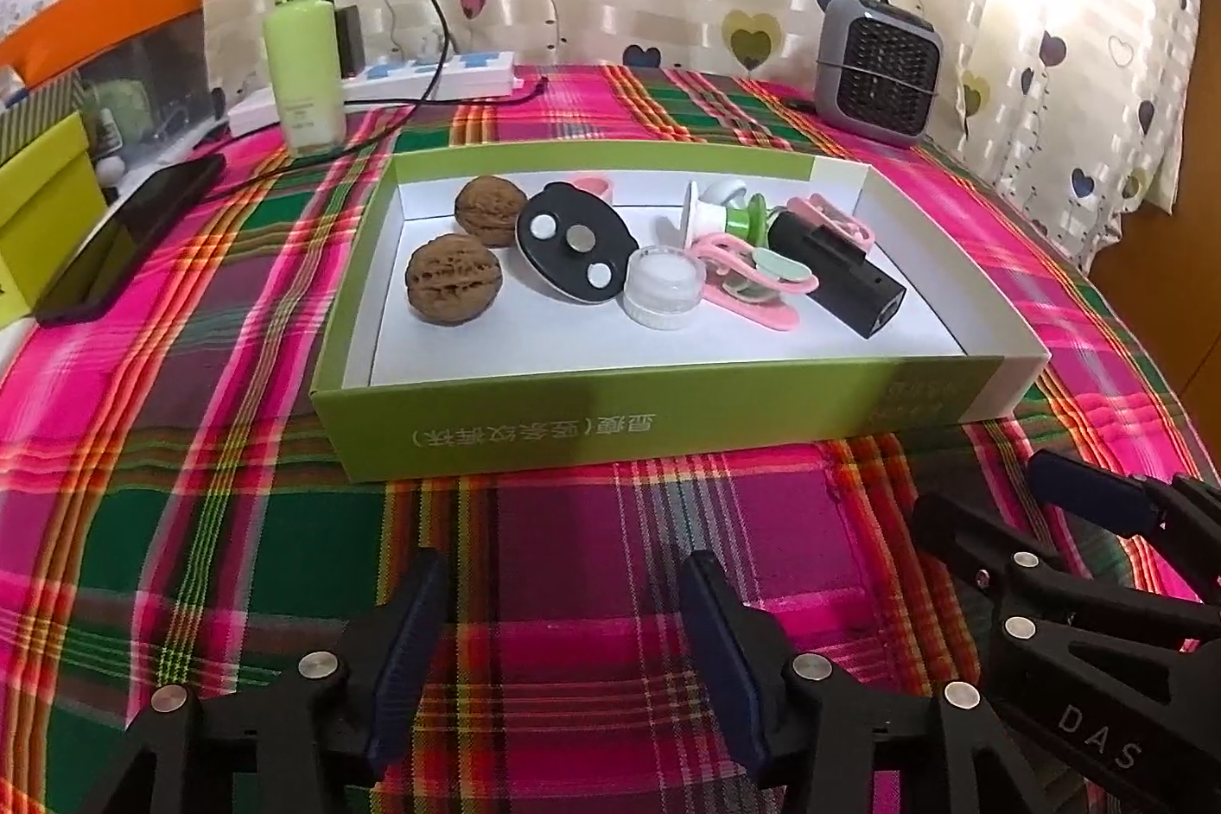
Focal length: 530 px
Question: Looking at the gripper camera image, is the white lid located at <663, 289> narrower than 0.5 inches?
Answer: No

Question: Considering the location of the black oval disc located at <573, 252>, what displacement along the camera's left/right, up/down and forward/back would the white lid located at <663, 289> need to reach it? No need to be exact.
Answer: Left by 1 inch / up by 1 inch / forward by 0 inches

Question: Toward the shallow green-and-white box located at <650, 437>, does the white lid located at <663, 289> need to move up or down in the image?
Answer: Down

